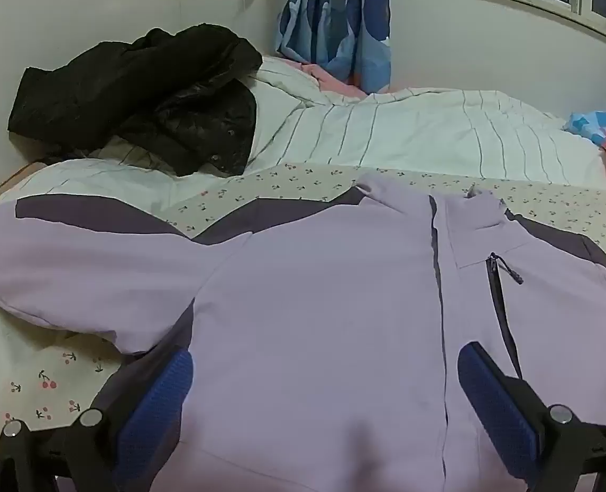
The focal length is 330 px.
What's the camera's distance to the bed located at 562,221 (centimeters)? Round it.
40 cm.
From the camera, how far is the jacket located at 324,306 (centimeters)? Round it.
26 cm.
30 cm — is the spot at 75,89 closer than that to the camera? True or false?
False.
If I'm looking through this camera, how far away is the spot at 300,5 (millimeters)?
739 mm.
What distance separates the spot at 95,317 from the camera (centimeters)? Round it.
20 cm.
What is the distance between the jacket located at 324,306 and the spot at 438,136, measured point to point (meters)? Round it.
0.53 m.
